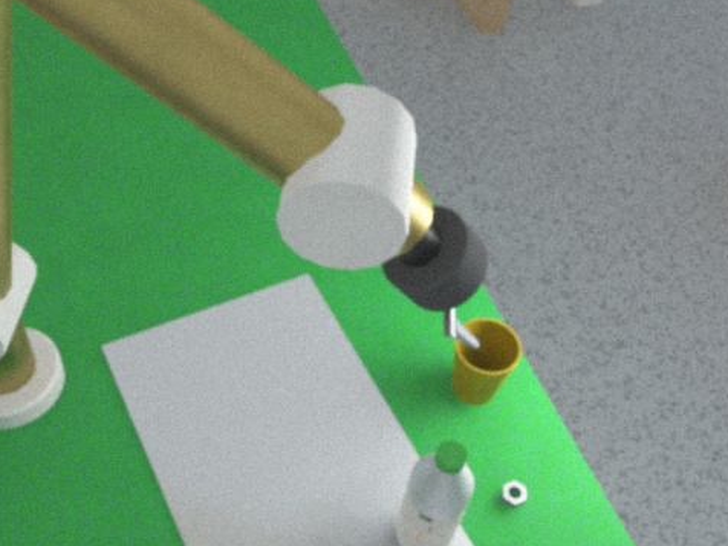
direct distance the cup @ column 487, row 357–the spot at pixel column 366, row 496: 23.9 cm
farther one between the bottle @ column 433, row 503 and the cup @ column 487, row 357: The cup
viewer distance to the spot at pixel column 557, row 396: 203.0 cm
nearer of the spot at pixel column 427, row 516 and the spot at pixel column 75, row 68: The spot at pixel column 427, row 516
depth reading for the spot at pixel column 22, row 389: 104.2 cm
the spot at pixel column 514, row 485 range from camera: 104.7 cm
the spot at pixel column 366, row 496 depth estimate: 103.3 cm
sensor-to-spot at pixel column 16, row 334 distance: 98.4 cm
